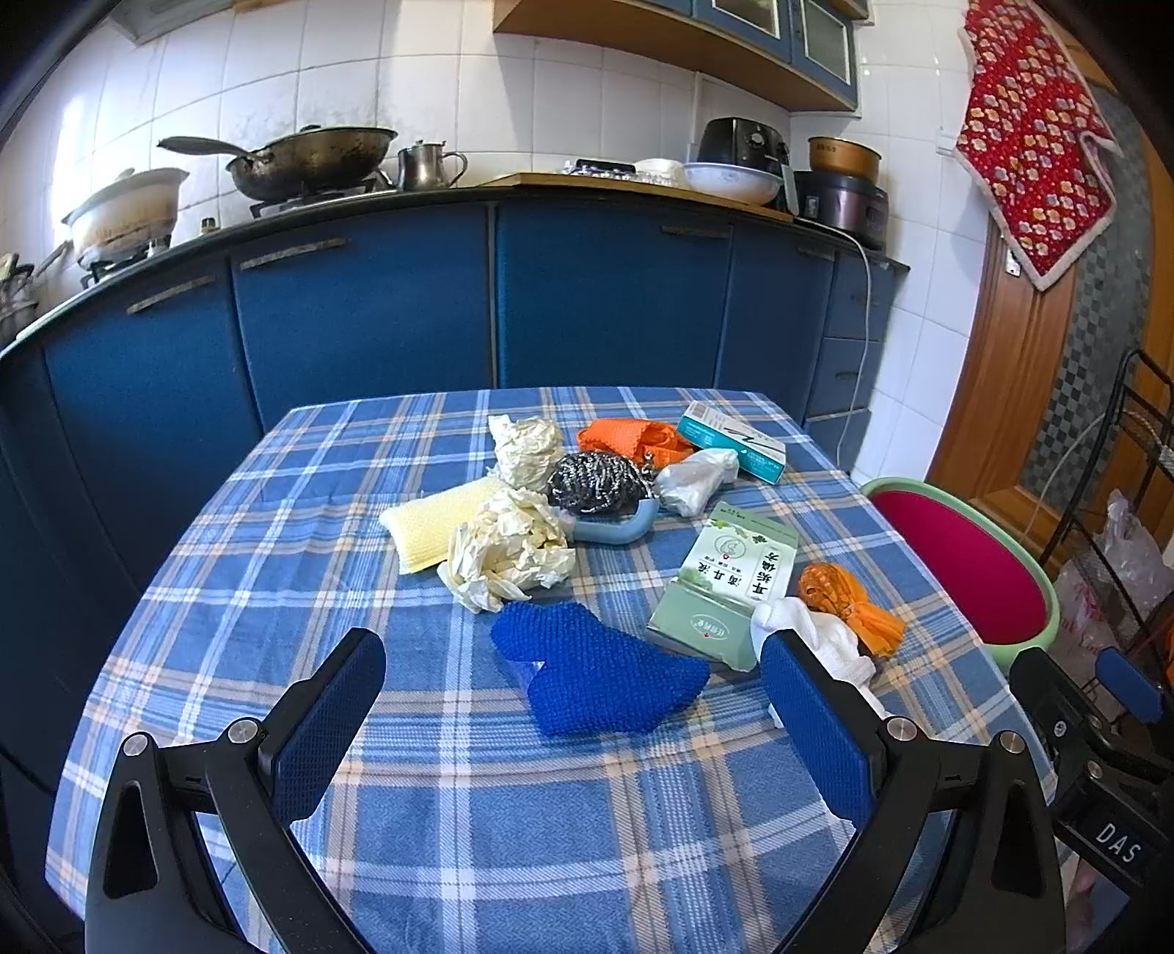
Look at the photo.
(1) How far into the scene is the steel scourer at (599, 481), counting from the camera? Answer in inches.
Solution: About 10.7 inches.
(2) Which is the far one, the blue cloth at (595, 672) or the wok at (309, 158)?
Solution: The wok.
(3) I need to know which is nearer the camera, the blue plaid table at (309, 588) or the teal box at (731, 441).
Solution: The blue plaid table.
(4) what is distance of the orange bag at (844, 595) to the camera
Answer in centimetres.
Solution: About 20.0 centimetres.
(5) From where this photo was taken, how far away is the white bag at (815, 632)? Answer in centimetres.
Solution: About 16.4 centimetres.
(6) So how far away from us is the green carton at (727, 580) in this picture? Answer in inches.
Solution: About 8.5 inches.
